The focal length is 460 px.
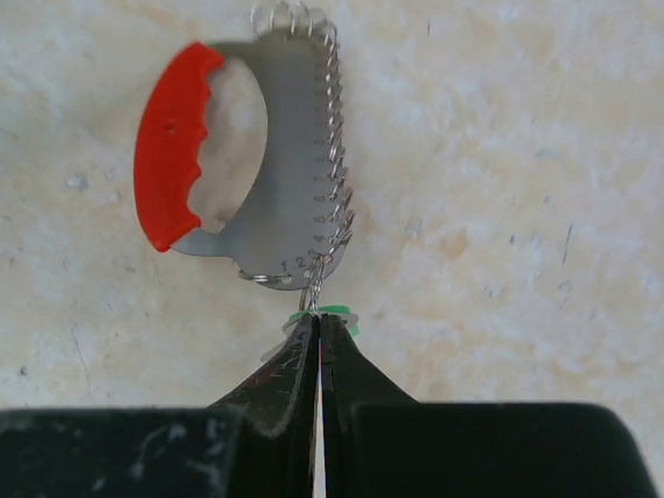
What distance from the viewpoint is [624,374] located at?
0.279 m

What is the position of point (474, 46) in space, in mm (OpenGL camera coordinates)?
(84, 119, -269)

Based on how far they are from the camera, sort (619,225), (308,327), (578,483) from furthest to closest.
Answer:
1. (619,225)
2. (308,327)
3. (578,483)

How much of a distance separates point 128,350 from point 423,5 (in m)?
0.245

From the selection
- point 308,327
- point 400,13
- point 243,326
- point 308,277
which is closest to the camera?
point 308,327

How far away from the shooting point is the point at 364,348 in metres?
0.241

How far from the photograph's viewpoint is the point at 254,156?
0.767ft

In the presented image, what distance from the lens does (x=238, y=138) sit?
0.763 feet

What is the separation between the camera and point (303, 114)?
21.7 cm

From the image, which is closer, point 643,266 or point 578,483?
point 578,483

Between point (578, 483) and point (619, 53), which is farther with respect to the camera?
point (619, 53)

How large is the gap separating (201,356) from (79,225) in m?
0.084

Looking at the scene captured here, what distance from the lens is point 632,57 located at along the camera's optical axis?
0.296 meters

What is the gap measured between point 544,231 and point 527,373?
0.280ft

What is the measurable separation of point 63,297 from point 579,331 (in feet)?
0.935

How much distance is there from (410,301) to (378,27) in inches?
6.06

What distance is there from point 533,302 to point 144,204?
0.218 meters

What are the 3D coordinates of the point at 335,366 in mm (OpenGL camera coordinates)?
(1, -25, -96)

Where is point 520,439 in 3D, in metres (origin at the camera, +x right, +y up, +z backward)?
(0.014, -0.014, -0.032)

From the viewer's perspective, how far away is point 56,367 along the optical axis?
0.675ft

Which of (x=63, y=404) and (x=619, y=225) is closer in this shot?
(x=63, y=404)

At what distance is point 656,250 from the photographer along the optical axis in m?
0.291

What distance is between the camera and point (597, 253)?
28.0 centimetres
